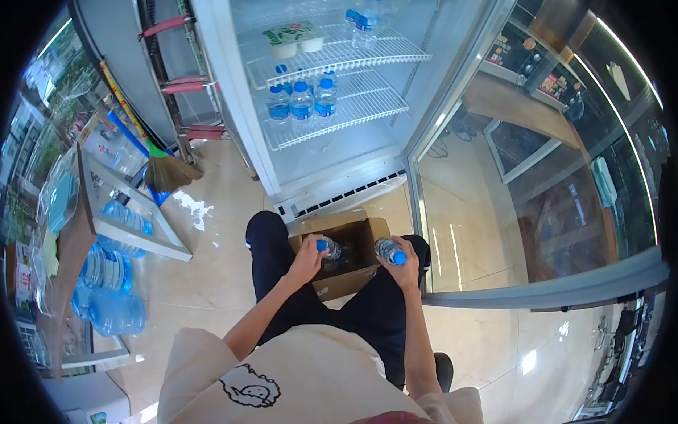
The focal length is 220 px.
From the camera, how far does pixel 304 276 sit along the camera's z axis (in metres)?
0.538

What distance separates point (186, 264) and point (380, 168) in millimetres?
1086

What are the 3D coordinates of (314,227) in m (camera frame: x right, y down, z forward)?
(-0.085, 0.053, 0.760)

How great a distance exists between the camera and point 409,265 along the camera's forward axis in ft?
1.781

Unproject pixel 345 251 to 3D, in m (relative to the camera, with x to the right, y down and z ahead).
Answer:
(0.030, 0.191, 1.072)

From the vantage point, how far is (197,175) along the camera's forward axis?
44.11 inches

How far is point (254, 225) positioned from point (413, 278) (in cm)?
49.1

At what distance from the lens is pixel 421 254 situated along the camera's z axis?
634mm

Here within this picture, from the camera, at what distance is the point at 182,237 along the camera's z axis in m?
1.007

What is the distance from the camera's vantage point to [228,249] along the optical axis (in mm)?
1027

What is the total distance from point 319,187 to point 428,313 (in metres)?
0.814

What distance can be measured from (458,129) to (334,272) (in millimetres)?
1328

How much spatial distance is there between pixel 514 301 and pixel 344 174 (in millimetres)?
720

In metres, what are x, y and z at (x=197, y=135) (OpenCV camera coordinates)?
(-0.707, -0.385, 0.897)

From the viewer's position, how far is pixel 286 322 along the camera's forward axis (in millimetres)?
496

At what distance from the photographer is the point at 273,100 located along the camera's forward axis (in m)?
0.504

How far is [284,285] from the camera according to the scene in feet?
1.693
